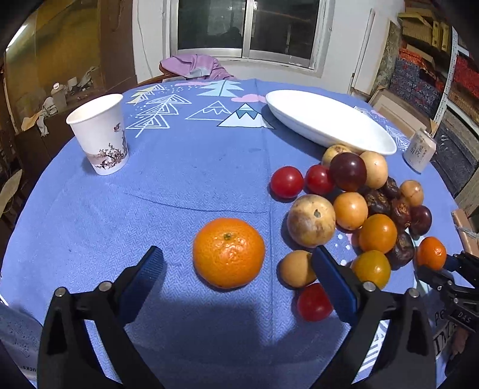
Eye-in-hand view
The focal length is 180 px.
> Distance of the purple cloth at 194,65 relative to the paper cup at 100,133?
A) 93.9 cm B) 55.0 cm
A
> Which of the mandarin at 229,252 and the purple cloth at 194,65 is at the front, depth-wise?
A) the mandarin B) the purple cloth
A
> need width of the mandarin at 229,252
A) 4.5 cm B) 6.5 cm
A
